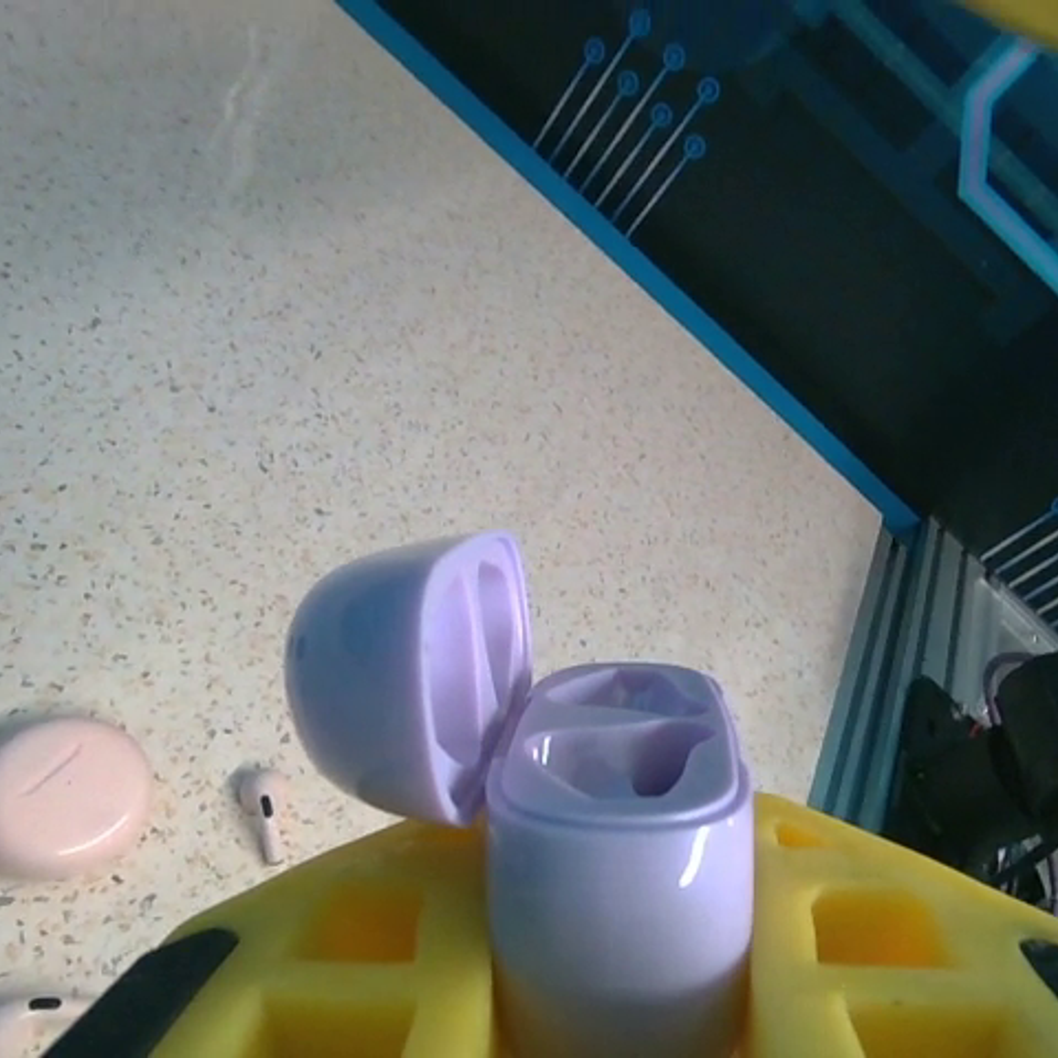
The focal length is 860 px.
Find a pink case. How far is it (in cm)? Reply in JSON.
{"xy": [54, 794], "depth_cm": 25.5}
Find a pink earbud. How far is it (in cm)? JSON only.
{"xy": [256, 812], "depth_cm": 29.6}
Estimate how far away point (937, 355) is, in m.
0.696
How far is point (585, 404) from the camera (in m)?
0.559
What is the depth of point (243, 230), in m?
0.468
